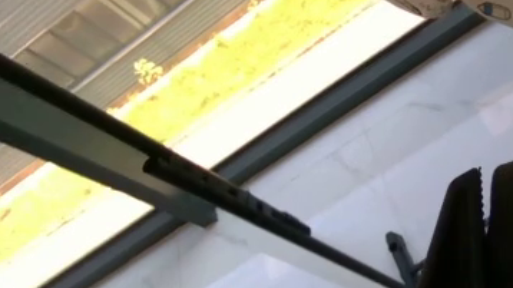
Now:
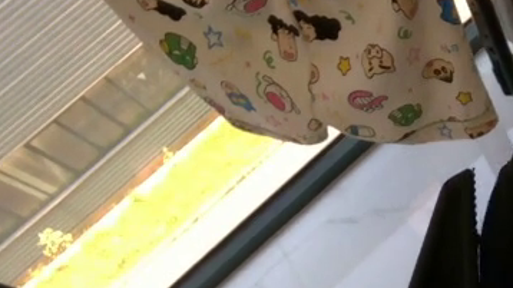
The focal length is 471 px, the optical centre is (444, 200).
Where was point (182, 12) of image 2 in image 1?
out of view
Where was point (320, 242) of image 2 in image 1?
[400, 123]
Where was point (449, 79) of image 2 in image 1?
out of view
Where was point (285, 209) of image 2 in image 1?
[370, 82]
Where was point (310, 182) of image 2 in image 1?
[398, 57]
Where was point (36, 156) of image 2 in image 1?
out of view
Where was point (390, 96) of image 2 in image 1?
out of view
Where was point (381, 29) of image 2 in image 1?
out of view
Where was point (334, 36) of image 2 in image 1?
out of view
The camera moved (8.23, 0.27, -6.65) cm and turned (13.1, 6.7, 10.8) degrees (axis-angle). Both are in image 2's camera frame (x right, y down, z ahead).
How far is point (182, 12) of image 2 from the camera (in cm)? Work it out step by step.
In image 1: out of view, so can't triangulate
Depth by eye ≈ 57.3 cm
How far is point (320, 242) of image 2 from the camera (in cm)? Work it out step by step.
In image 1: (400, 123)
Lens distortion: small
With the camera's turn undone = (400, 123) rotated by (-13.1, -6.7, -10.8) degrees = (341, 245)
Shift in x = 341 - 320 = 21 px
Pixels from centre = 341 - 444 = -103 px
Depth = (focal length * move right - pixels from centre * move ahead) / shift = (471 * 8.23 - (-103) * (-6.65)) / 21 = (3876.33 - 684.95) / 21 = 3191.38 / 21 = 152.0 cm
